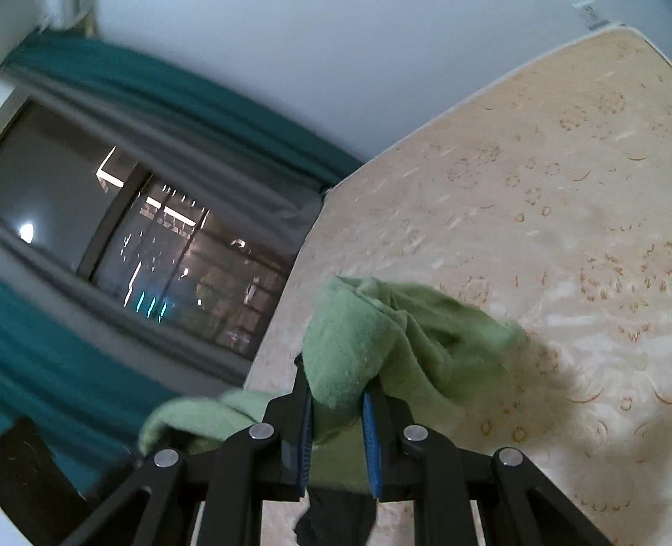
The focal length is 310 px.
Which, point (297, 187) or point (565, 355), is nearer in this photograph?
point (565, 355)

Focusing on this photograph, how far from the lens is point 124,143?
1.037 metres

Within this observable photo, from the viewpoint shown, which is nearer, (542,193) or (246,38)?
(542,193)

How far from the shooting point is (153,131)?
1.047 meters

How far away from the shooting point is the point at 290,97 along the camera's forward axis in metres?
1.116

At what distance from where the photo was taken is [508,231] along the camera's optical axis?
17.63 inches

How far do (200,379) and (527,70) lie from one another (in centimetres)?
155.4

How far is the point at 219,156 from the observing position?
1.200 meters

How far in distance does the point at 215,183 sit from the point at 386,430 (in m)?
1.385

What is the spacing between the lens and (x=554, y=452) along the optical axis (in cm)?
25.0

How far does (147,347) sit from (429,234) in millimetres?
1140

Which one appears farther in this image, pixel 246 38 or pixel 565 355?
pixel 246 38

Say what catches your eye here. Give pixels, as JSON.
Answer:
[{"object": "towel", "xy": [402, 336]}, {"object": "night window", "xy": [176, 248]}]

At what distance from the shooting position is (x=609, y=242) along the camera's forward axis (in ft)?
0.937

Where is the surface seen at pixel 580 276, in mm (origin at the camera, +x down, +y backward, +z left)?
(-19, -312, -302)

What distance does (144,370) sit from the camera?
106.7 cm

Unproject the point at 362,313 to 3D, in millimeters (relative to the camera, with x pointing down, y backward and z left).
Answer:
(7, -96, -6)

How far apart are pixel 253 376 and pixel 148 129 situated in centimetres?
115.2
